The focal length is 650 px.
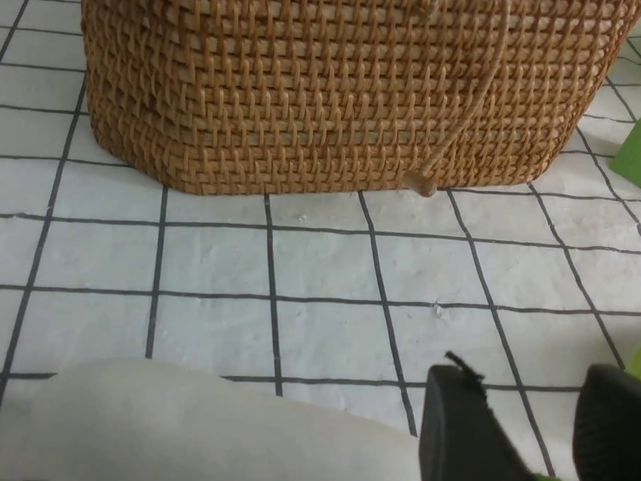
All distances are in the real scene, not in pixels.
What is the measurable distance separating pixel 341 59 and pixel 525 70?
86 millimetres

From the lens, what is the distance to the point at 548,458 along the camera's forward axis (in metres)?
0.235

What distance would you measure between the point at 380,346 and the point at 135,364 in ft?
0.311

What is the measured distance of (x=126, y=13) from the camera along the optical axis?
249 millimetres

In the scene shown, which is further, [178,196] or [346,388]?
[178,196]

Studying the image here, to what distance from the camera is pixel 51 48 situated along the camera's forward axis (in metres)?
0.361

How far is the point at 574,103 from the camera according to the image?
1.040 feet

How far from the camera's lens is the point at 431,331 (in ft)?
0.874

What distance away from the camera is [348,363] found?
247mm

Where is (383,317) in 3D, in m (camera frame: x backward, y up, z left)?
(-0.266, -0.031, -0.026)

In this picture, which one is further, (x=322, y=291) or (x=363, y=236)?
(x=363, y=236)

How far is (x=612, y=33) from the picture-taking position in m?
0.292

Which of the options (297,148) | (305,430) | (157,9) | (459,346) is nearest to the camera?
(305,430)

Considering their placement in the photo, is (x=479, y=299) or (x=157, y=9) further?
(x=479, y=299)

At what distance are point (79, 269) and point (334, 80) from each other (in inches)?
5.08

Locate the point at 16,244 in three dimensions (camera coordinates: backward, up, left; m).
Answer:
(-0.257, -0.001, 0.124)

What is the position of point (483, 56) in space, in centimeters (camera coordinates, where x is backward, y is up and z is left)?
(-27.9, 7.7, -6.8)

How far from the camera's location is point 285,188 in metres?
0.304

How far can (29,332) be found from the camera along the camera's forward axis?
0.229 meters

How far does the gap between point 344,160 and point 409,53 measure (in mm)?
57

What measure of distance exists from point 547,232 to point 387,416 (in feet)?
0.469

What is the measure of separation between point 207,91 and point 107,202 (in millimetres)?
70

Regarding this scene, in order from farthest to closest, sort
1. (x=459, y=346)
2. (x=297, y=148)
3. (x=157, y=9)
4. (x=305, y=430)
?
(x=297, y=148) → (x=459, y=346) → (x=157, y=9) → (x=305, y=430)
